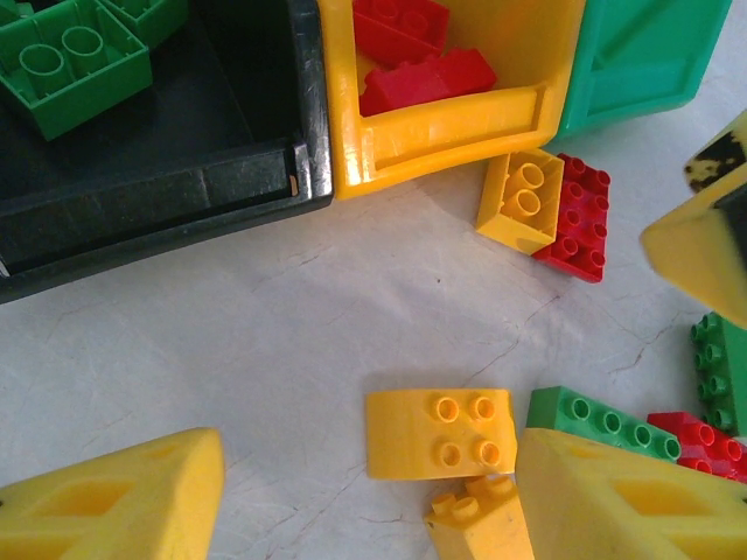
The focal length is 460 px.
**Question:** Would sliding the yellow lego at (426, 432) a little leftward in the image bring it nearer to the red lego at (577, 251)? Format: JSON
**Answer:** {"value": "no"}

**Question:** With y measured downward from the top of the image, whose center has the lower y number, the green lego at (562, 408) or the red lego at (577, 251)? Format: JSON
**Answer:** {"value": "the red lego"}

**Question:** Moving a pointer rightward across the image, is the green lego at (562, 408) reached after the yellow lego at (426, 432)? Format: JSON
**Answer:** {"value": "yes"}

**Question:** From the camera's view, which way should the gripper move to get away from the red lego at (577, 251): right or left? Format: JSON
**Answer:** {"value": "left"}

